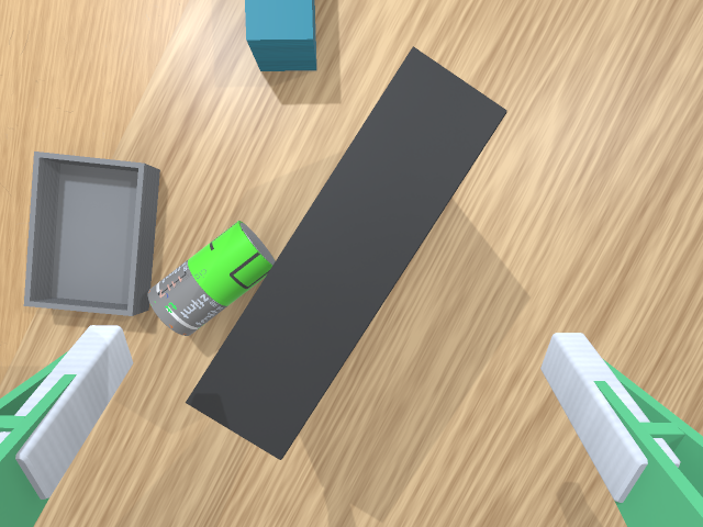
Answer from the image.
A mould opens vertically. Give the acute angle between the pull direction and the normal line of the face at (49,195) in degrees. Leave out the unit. 90
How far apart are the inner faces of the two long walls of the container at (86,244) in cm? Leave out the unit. 5.1
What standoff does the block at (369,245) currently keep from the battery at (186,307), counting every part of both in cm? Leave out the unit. 0.7
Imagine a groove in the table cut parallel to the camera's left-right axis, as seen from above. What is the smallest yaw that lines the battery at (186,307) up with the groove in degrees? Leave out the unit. 38
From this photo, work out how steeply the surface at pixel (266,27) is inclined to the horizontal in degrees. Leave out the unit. 0
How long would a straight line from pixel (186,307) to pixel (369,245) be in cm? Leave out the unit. 12.2
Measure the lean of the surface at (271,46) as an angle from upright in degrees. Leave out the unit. 0
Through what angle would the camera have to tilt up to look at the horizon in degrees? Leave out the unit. 87
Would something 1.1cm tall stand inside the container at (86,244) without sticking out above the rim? Yes
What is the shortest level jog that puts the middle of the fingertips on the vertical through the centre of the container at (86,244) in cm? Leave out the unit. 13.9
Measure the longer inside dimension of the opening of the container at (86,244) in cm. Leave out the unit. 7.7
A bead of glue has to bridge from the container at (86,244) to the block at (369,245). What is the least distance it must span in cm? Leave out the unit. 6.2
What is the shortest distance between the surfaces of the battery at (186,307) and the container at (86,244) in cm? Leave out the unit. 0.8
